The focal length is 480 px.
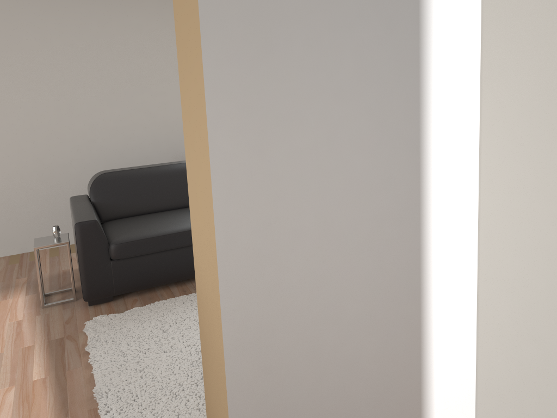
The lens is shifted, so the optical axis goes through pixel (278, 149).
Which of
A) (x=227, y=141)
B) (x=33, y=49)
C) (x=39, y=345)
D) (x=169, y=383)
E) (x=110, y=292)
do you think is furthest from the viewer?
(x=33, y=49)

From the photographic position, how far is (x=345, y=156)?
140 centimetres

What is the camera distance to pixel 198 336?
296cm

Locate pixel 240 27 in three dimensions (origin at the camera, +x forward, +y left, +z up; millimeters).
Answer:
(1220, 96, 311)

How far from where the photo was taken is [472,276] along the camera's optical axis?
1.70m

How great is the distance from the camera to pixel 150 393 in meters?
2.44

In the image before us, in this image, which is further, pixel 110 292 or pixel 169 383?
pixel 110 292

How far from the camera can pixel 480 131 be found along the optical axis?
568 mm

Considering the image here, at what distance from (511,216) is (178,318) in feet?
9.84

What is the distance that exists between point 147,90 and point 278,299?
406 cm

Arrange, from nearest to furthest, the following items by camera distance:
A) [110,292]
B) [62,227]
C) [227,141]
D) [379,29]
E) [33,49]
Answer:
[227,141] < [379,29] < [110,292] < [33,49] < [62,227]

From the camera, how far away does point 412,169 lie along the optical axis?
4.99 ft

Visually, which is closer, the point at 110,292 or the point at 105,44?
the point at 110,292

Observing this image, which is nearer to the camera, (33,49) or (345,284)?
(345,284)

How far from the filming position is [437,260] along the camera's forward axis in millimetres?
1614

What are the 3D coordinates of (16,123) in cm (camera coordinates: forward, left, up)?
(455, 249, 25)

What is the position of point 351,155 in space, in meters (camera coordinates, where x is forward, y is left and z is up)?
(1.41, -0.21, -0.02)

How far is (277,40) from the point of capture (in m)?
1.27

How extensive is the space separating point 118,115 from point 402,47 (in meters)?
4.03

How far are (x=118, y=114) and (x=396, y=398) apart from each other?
4085 mm

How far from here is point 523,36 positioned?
0.50m

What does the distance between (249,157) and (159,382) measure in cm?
184

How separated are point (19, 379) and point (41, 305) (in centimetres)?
95
